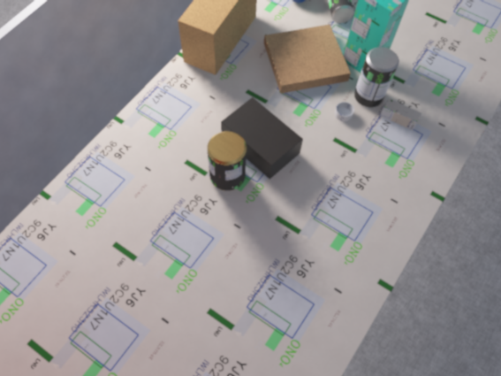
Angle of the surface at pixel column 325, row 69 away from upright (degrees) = 90
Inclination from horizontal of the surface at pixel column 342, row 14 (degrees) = 90
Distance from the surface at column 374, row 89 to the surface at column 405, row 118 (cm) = 9.1
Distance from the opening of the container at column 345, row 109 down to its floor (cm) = 1.8
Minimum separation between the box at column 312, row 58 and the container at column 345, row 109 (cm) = 6.6
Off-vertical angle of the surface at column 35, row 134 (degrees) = 0
